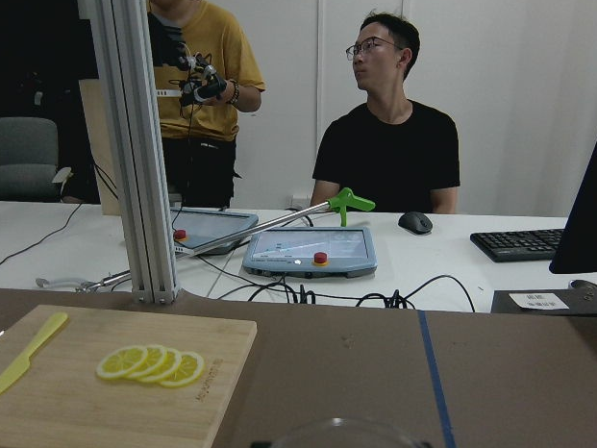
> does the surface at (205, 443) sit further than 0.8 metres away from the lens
no
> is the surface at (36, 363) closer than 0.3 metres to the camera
no
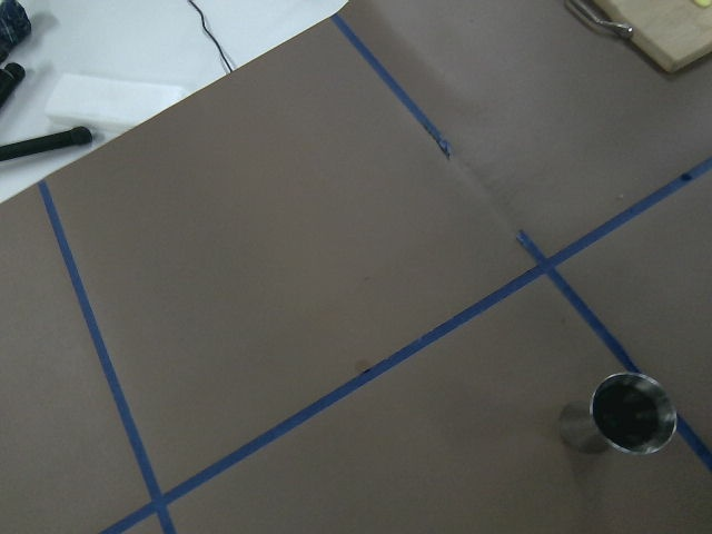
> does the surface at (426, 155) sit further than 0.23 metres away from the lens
yes
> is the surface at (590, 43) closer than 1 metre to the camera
yes
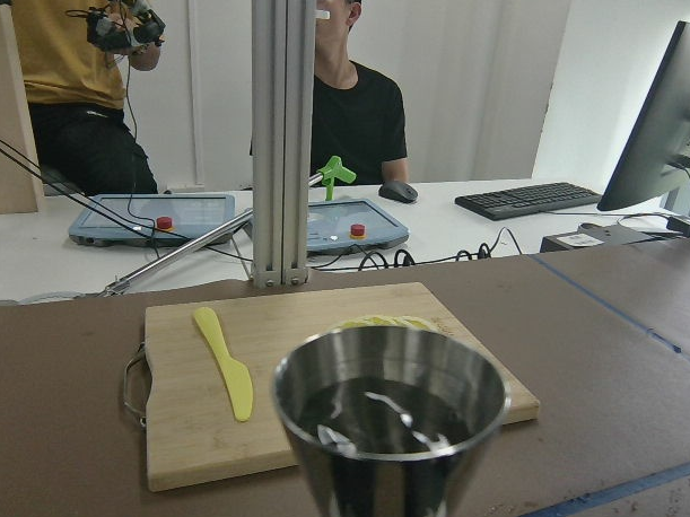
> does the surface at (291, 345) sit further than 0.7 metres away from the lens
no
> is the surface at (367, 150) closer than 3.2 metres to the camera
yes
